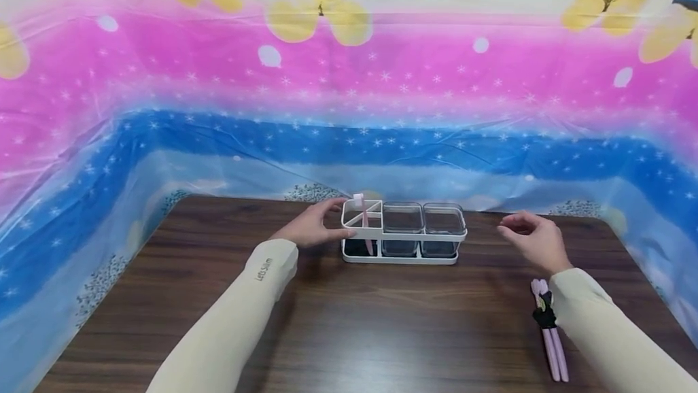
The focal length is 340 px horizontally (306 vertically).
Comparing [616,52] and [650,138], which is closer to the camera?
[616,52]

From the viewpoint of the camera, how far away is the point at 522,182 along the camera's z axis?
27.94 inches

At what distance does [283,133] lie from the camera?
0.682 metres

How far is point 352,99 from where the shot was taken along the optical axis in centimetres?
62.5

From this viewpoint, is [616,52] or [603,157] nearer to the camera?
[616,52]

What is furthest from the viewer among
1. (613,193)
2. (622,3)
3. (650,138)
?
(613,193)

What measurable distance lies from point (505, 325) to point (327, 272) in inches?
12.99

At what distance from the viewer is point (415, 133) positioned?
67.7 cm

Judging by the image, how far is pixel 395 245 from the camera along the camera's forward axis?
676 mm

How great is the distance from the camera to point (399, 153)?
705mm

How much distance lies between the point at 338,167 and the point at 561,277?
46.6 centimetres

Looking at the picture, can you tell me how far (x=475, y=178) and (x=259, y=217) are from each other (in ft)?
1.579

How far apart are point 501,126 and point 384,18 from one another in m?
0.320

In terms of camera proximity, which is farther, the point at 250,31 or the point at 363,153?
the point at 363,153

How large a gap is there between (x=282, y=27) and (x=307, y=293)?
0.498 meters

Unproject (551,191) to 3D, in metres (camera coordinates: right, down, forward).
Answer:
(0.456, -0.012, 0.729)

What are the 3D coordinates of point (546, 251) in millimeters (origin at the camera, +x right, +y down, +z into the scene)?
(294, 92, 488)

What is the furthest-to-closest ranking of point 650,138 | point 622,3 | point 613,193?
1. point 613,193
2. point 650,138
3. point 622,3

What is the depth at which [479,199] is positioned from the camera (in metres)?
0.754

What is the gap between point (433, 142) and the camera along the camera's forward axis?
27.12 inches

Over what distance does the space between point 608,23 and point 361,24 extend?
40.5 cm

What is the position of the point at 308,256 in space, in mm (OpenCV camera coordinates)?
(-78, 130, 681)

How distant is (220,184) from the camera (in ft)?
2.620
